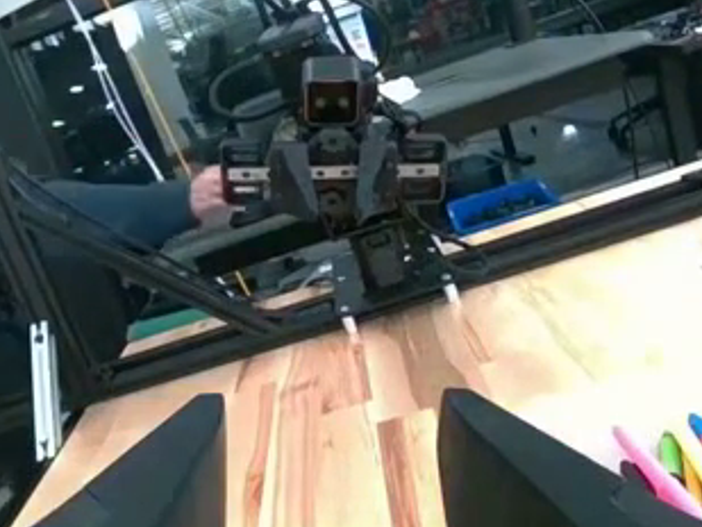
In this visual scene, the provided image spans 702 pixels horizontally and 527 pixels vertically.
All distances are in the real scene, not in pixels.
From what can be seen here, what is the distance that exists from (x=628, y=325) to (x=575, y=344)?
0.138 ft

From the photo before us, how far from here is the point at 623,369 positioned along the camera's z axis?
1.753 ft

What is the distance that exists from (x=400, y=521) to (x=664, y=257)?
1.257ft

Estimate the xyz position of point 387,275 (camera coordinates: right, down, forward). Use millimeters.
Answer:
(35, 13, 776)

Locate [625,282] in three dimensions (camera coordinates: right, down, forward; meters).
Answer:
(0.234, 0.017, 0.668)

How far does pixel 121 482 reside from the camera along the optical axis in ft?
0.23

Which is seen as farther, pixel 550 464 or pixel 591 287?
pixel 591 287

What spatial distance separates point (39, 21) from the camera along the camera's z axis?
11.466ft

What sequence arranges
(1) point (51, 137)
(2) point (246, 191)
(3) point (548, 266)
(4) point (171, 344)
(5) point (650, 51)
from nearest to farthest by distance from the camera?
1. (2) point (246, 191)
2. (3) point (548, 266)
3. (4) point (171, 344)
4. (5) point (650, 51)
5. (1) point (51, 137)

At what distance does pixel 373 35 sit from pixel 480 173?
7.347 ft

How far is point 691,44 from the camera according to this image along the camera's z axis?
2.19 m

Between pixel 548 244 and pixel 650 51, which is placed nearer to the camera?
pixel 548 244

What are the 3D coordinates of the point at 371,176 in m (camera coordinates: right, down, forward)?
(0.014, -0.067, 0.573)

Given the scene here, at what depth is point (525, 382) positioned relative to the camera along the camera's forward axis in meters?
0.56

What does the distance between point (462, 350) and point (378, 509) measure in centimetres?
20.9

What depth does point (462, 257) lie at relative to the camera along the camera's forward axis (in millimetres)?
801

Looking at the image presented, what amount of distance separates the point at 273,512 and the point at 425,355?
217 mm

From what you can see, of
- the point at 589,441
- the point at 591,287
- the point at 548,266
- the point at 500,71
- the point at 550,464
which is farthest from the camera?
the point at 500,71

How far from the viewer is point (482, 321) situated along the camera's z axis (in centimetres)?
68.0

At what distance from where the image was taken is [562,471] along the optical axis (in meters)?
0.08

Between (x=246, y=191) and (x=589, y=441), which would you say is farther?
(x=246, y=191)

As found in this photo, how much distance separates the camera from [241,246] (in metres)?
1.10

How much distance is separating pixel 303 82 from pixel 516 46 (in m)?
0.97
